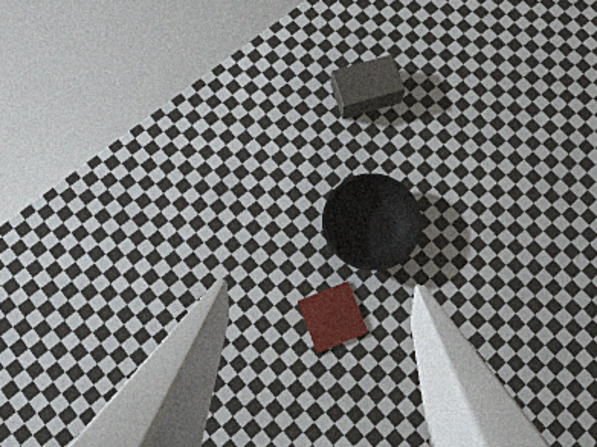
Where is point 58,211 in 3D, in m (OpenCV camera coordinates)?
(-0.214, -0.011, 0.478)

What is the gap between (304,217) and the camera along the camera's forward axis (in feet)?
1.527

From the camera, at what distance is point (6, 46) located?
124.5 centimetres

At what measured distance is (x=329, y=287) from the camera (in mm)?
451

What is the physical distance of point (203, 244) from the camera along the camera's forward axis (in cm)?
46.5

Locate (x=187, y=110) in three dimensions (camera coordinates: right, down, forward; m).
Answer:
(-0.104, -0.107, 0.493)

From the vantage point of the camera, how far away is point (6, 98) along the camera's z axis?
47.91 inches

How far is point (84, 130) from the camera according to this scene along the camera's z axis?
119.1cm

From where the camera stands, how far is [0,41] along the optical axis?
1.249 m

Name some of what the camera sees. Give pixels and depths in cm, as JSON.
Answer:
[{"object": "bowl", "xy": [371, 221], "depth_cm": 45.7}, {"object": "block", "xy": [367, 86], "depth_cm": 45.9}, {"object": "tile", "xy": [332, 316], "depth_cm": 44.2}]

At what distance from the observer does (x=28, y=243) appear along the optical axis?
0.473 meters
